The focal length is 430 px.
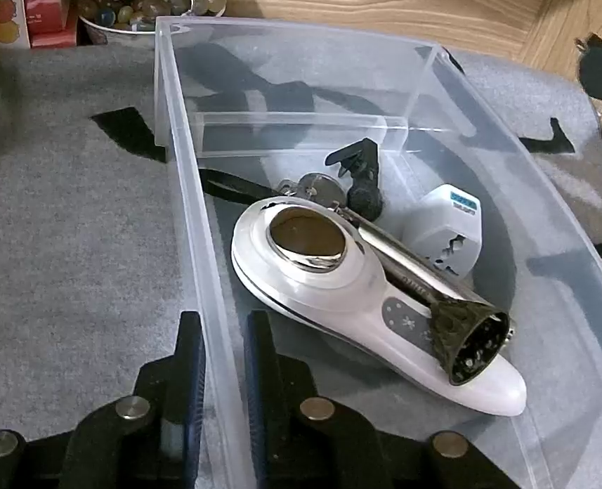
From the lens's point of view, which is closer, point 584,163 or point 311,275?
point 311,275

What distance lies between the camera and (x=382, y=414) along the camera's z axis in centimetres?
16.6

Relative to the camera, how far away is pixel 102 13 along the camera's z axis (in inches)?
8.93

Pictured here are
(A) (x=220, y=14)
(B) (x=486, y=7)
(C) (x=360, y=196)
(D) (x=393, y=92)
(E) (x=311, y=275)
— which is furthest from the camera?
(B) (x=486, y=7)

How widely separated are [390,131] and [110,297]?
191 millimetres

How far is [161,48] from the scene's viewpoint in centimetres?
16.1

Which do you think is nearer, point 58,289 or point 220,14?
point 58,289

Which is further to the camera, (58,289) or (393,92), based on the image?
(393,92)

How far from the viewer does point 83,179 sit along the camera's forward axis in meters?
0.195

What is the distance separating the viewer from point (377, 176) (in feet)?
0.760

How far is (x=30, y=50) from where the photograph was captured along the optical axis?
7.91 inches

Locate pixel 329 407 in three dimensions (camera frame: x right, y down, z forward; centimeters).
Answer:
(0.6, 3.2, 8.2)

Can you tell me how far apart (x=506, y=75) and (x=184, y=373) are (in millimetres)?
433

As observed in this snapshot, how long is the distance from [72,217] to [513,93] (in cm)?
40.8

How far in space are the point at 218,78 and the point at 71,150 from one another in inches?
3.45

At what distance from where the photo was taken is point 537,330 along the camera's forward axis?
187 mm

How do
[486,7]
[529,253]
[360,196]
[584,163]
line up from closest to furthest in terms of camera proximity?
[529,253] → [360,196] → [584,163] → [486,7]

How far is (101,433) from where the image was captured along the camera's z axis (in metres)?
0.067

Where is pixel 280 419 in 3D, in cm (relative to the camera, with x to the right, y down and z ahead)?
(-0.3, 3.5, 8.1)

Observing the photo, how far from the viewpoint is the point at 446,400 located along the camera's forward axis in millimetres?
175

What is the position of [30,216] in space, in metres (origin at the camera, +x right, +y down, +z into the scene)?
(-0.126, -0.012, 0.174)

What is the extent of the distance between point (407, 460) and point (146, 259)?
0.469 ft

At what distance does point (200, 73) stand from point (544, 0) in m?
0.479
